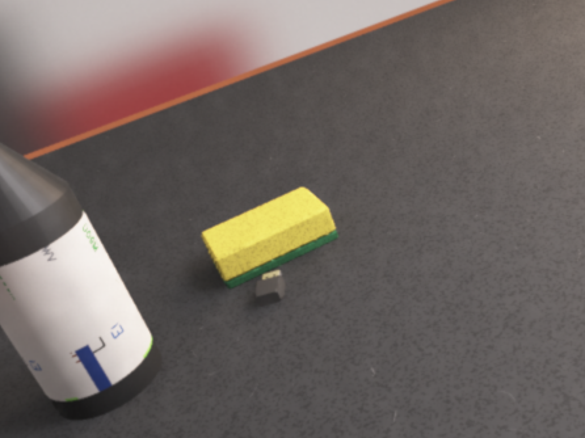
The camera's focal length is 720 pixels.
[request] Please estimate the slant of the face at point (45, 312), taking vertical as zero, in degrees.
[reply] 0
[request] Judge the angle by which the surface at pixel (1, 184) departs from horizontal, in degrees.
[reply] 59
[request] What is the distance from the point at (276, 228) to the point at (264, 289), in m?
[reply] 0.053
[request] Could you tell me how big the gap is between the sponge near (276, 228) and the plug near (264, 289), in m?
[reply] 0.014
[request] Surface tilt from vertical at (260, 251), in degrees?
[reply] 0
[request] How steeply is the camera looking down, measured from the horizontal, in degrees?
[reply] 23
